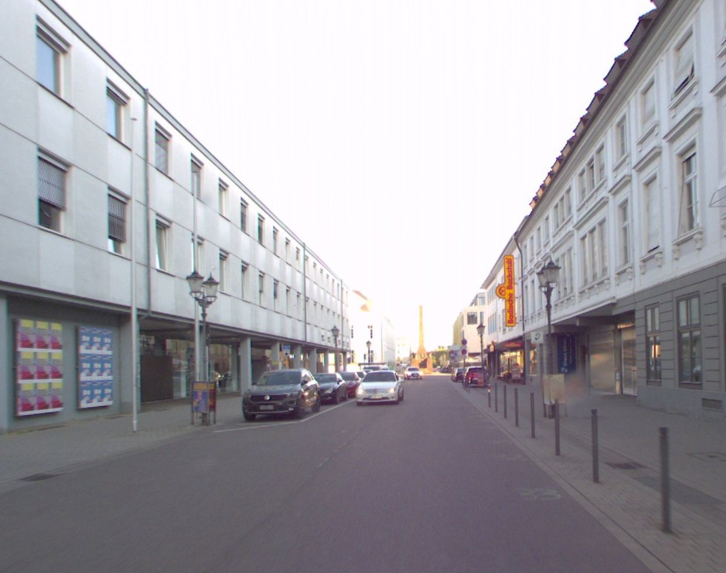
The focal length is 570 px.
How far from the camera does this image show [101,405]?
19474 mm

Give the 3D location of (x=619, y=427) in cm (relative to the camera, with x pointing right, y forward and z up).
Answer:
(605, 1230, -322)

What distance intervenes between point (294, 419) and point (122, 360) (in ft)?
24.6

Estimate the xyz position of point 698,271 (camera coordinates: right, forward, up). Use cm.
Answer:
(873, 1387, 42)

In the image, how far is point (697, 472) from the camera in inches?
277

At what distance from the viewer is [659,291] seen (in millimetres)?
16408

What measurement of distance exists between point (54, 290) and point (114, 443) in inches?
220

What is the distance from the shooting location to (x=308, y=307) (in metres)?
49.1

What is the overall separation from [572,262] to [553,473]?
72.8 feet

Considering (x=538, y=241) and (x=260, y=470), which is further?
(x=538, y=241)

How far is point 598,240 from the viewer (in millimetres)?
22898

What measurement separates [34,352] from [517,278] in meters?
35.7

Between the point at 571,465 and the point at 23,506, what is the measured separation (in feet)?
23.6

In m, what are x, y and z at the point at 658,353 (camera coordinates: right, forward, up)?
(9.62, 17.15, -2.12)

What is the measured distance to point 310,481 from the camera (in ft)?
23.9

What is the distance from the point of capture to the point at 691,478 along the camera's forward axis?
6.70 metres

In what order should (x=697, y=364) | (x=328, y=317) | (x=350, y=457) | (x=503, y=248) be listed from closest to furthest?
(x=350, y=457) < (x=697, y=364) < (x=503, y=248) < (x=328, y=317)

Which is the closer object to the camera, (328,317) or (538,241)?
(538,241)

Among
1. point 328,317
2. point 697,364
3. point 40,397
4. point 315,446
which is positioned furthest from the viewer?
point 328,317

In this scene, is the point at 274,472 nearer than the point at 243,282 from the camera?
Yes

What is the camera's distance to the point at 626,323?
24349mm

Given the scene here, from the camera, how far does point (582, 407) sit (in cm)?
1809

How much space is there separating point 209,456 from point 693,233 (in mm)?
12839
